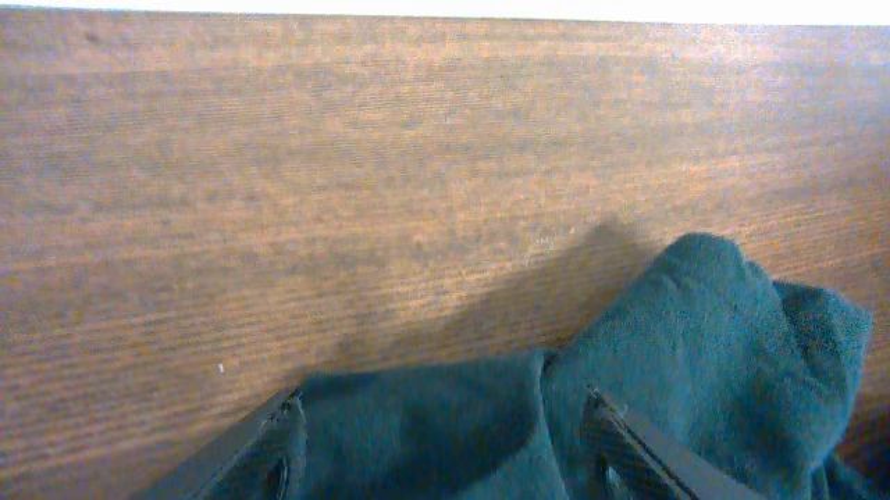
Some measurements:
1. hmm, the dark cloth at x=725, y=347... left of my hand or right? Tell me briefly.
Right for the dark cloth at x=725, y=347.
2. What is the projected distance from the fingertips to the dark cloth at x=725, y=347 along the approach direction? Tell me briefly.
Still 4.2 cm.
